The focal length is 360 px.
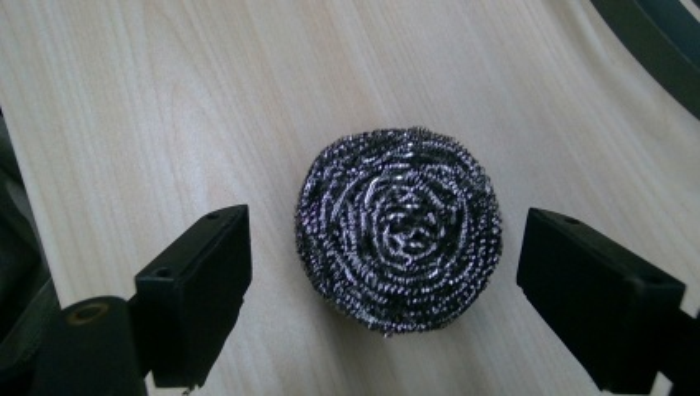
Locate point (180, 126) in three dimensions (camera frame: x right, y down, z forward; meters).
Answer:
(-0.066, -0.028, 0.140)

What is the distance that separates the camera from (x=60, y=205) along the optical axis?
13.7 centimetres

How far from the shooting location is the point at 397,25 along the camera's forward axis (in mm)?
143

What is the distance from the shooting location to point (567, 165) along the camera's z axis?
134 mm

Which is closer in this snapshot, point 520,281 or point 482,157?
point 520,281

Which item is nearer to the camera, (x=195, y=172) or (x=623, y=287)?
(x=623, y=287)

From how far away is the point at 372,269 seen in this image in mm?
95

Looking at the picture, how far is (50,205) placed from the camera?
13.7cm

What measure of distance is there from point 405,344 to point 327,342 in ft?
0.091

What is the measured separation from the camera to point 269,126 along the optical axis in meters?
0.139

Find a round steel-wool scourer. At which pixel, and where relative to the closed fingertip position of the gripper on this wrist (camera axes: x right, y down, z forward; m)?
(400, 228), offset (0.005, 0.002, -0.017)

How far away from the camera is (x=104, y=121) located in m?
0.141

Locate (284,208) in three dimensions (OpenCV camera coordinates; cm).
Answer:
(-2.4, 0.4, 13.5)

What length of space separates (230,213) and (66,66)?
0.117 metres

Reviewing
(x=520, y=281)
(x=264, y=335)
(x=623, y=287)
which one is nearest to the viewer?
(x=623, y=287)

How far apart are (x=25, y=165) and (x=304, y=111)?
0.111 metres

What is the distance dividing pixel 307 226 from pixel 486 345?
0.261ft

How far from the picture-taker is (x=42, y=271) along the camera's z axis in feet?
0.754
